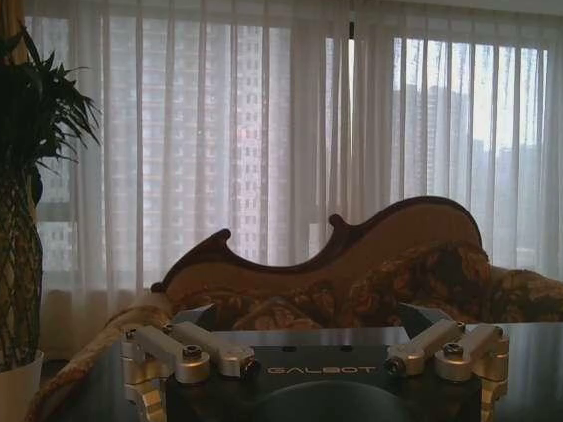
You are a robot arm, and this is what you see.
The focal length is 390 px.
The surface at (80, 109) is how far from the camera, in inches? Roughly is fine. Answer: 75 inches
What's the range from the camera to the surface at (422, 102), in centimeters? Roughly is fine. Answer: 266 centimeters
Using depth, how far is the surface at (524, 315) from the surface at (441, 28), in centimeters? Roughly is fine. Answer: 203 centimeters
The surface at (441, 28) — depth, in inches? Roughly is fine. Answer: 105 inches
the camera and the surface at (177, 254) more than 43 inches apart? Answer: yes
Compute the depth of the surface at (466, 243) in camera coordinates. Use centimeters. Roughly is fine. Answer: 179 centimeters
